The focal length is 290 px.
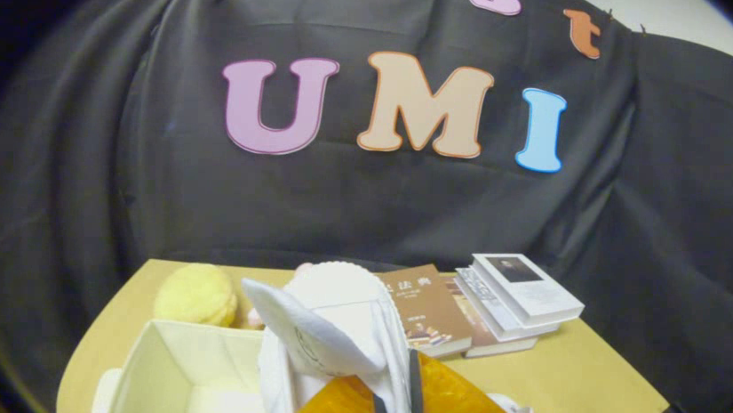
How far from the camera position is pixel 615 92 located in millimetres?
682

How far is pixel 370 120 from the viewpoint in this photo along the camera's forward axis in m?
0.742

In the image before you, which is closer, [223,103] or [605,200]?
[223,103]

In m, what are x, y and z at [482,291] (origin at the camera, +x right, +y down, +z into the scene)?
(0.247, 0.207, 0.566)

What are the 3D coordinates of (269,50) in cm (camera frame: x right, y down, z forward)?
(-27.3, -48.8, 64.6)

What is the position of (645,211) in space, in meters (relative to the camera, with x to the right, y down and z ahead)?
(0.946, -0.024, 0.656)

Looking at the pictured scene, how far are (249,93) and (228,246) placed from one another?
51.1 cm

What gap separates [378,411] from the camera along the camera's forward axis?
0.078 metres

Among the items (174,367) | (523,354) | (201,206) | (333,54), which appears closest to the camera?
(174,367)

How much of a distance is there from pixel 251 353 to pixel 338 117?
0.649 meters

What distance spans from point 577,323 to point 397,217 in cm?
60.3

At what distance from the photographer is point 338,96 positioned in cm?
71.3

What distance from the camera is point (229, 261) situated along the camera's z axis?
32.91 inches

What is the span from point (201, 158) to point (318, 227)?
420 millimetres

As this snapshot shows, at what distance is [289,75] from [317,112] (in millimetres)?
148

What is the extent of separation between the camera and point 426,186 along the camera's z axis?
2.673ft

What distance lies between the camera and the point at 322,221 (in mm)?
828

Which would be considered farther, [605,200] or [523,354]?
[605,200]

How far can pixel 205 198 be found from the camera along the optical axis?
2.513 feet

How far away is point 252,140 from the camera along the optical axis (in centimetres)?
73.2

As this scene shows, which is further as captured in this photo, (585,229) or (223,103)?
(585,229)

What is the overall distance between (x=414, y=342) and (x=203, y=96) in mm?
847

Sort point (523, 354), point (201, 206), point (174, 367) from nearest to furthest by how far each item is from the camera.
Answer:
point (174, 367) → point (523, 354) → point (201, 206)
